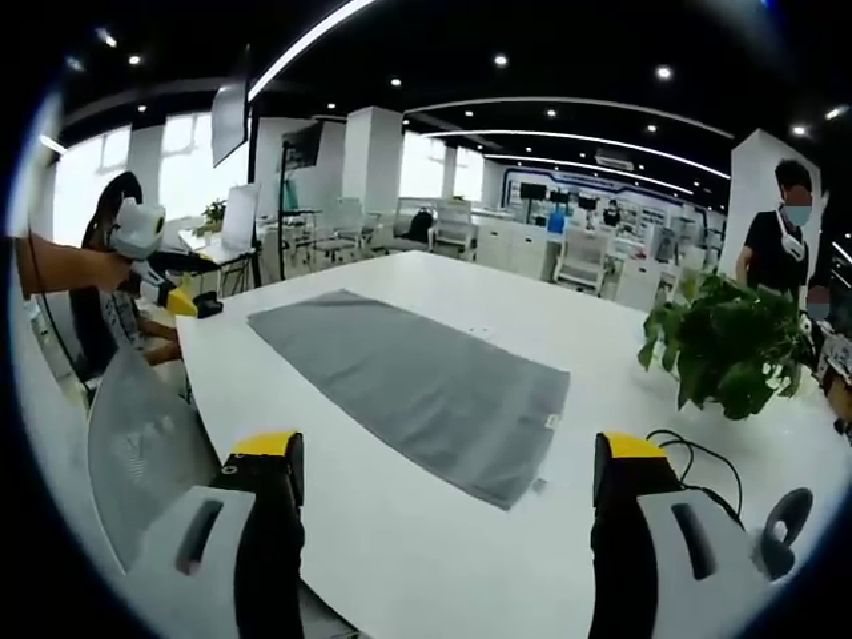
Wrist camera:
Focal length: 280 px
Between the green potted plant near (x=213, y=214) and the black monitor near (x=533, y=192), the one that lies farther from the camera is the black monitor.
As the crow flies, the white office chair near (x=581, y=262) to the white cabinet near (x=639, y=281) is 61.6 cm.
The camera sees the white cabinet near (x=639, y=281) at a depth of 214.9 cm.
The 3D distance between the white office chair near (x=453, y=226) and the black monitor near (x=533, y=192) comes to 284.9 cm.
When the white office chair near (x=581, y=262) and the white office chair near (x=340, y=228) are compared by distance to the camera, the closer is the white office chair near (x=581, y=262).
